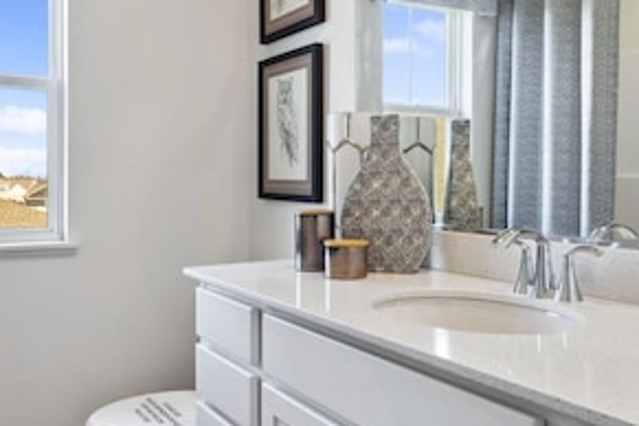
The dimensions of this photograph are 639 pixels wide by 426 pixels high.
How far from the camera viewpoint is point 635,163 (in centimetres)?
130

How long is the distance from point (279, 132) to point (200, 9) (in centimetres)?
64

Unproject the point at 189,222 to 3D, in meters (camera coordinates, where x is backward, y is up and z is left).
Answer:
(-2.52, -0.03, 0.54)

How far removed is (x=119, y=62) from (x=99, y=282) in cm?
85

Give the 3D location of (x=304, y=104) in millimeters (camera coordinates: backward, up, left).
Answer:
(-2198, 402, 60)

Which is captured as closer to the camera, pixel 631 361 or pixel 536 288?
pixel 631 361

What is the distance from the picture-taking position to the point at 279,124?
2.37m

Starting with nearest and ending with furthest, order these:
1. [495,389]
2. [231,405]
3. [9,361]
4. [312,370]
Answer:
[495,389], [312,370], [231,405], [9,361]

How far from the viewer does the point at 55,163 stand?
2266 millimetres

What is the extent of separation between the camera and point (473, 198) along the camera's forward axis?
5.56 ft

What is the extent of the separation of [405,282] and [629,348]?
0.64m

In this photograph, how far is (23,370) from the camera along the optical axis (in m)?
2.20

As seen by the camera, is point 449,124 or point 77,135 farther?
point 77,135

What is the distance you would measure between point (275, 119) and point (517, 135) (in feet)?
3.59

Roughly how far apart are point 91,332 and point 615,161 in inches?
74.2

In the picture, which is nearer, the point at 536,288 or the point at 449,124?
the point at 536,288

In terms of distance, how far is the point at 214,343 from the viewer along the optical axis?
64.7 inches

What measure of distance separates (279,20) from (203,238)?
94 cm

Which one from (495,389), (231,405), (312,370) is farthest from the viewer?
(231,405)

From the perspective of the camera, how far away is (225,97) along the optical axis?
256 centimetres

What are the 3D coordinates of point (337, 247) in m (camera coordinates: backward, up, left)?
(-1.60, -0.08, -0.04)

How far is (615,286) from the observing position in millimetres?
1326

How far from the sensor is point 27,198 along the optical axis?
88.4 inches
